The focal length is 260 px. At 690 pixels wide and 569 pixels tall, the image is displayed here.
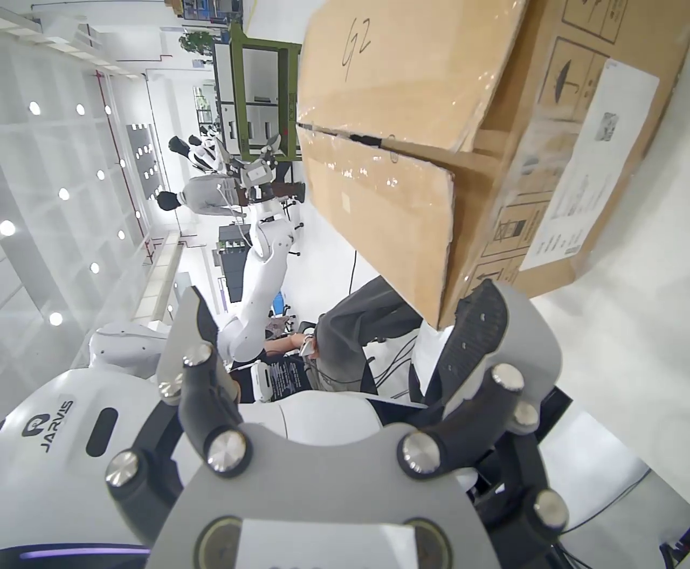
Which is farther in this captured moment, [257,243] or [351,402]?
[257,243]

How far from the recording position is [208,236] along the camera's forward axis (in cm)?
584.2

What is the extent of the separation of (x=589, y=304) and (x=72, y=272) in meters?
6.14

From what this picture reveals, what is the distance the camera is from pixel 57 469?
26.8 cm

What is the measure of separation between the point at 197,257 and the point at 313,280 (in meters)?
3.96

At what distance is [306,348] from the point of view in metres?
1.04

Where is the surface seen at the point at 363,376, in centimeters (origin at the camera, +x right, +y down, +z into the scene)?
(12.5, 40.8, 105.8)

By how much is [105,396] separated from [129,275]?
21.256ft

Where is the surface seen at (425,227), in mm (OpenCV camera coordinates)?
(61, -33, 168)

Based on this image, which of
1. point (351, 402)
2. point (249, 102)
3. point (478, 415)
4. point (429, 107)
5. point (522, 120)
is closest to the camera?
point (478, 415)

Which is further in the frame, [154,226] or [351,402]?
[154,226]

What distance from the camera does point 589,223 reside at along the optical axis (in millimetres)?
180

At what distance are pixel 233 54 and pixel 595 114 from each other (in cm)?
189.5

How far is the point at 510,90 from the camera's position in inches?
4.08

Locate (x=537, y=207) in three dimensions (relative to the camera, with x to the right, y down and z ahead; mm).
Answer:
(124, -43, 147)

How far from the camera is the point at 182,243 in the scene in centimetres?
604.6

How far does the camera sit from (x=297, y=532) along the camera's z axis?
0.147ft

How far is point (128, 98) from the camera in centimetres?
521.4

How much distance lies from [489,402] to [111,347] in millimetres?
656

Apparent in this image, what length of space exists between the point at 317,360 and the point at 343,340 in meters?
0.19

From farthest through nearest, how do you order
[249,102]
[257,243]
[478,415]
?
1. [249,102]
2. [257,243]
3. [478,415]

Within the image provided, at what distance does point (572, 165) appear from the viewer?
0.446ft

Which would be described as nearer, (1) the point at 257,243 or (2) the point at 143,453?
(2) the point at 143,453
